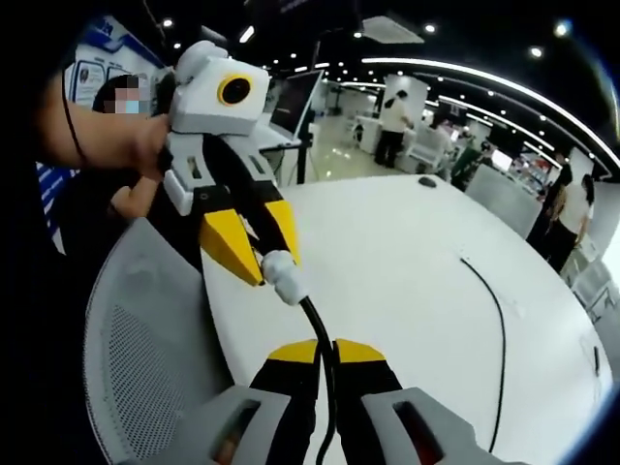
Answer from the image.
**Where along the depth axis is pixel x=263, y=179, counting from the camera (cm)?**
14.1 centimeters.

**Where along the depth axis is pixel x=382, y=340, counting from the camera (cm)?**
27.9 centimeters.

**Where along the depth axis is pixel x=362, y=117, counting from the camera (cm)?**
397.0 centimeters.

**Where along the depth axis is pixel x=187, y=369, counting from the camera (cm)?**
18.6 centimeters.

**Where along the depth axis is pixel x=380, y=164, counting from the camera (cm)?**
361.9 centimeters.

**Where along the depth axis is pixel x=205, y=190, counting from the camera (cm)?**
10.6 centimeters.

